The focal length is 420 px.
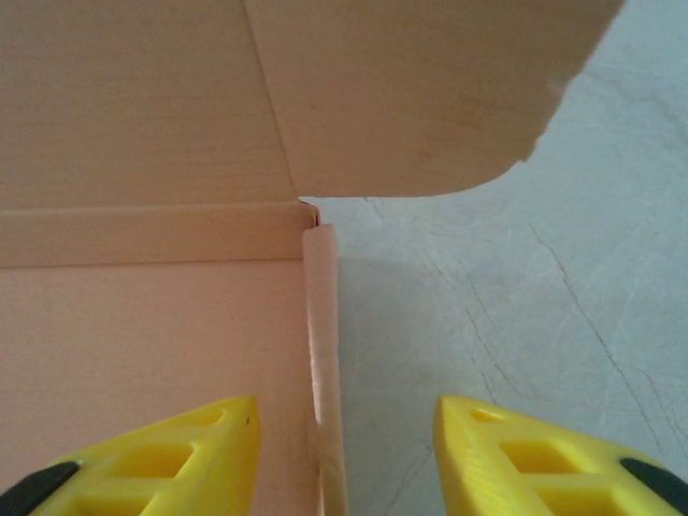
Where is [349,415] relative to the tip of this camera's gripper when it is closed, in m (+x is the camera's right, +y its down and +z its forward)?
(0.002, 0.011, 0.031)

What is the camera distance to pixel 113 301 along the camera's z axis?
5.17 inches

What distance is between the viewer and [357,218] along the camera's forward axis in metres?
0.133

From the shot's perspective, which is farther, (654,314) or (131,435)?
(654,314)

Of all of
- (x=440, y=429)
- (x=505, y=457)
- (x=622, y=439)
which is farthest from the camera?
(x=622, y=439)

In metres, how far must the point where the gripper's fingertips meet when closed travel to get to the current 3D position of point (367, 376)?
0.033

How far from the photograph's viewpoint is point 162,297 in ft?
0.429

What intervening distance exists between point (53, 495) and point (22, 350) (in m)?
0.093

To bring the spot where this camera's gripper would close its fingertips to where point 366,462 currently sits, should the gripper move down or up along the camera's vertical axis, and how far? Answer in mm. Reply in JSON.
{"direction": "down", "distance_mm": 24}

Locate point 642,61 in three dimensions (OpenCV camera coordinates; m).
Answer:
(0.099, -0.065, 0.137)

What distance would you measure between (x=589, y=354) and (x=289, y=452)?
93mm

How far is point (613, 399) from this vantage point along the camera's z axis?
4.79 inches

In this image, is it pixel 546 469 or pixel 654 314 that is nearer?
pixel 546 469

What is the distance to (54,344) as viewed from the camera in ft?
0.426

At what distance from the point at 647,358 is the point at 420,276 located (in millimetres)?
70

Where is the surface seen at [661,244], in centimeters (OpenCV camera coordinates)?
(9.9, -0.5, 12.8)

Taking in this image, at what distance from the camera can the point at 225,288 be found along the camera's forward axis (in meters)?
0.130

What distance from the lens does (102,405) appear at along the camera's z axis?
0.126 metres

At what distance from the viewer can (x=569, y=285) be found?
0.127m

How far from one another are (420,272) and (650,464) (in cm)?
7.5

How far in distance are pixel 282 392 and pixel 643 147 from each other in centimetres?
13.6

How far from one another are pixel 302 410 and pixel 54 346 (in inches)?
3.14

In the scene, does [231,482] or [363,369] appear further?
[363,369]

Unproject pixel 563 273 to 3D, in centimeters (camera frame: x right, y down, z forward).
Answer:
(6.8, 0.4, 12.8)

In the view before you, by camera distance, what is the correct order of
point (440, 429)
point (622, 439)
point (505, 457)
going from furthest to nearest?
1. point (622, 439)
2. point (440, 429)
3. point (505, 457)

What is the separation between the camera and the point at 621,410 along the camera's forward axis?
4.77 inches

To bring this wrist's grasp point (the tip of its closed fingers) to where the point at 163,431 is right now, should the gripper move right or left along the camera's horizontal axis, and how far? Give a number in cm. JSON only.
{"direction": "left", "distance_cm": 3.3}
